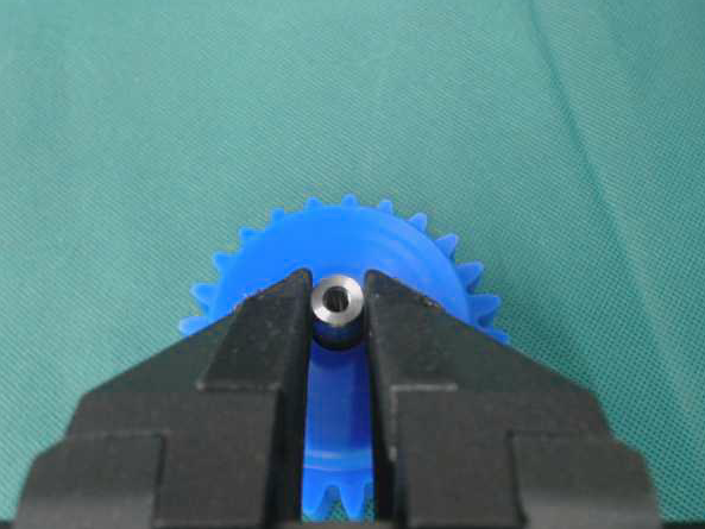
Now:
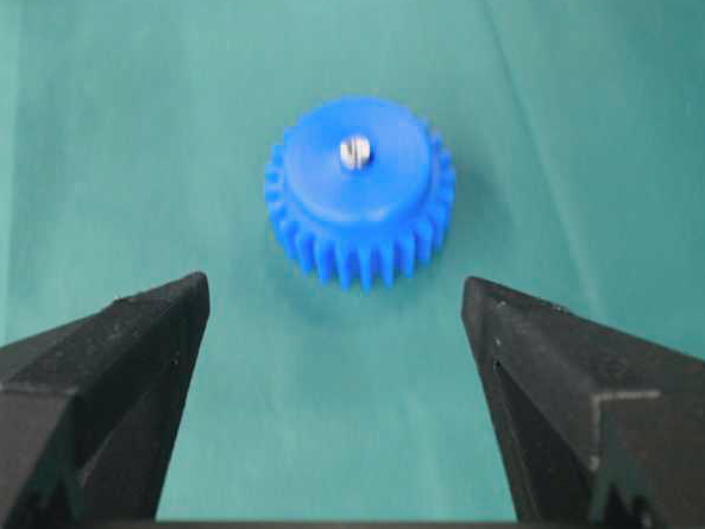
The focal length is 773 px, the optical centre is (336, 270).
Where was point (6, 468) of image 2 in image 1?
on the gripper
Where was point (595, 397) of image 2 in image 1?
on the gripper
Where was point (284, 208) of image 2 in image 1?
hidden
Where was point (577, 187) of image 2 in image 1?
[697, 343]
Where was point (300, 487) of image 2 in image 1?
out of view
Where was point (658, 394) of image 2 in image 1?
on the gripper
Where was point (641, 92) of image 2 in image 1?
out of view
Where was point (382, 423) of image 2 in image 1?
out of view
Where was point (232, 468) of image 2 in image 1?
out of view
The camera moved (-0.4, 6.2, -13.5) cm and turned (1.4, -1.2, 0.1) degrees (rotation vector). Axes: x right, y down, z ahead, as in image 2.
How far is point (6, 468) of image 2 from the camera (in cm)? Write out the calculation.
In image 1: it moves with the camera, so can't triangulate
Estimated depth ≈ 7.3 cm
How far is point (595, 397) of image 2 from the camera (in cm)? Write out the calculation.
In image 1: it moves with the camera, so can't triangulate
Estimated depth ≈ 8.7 cm
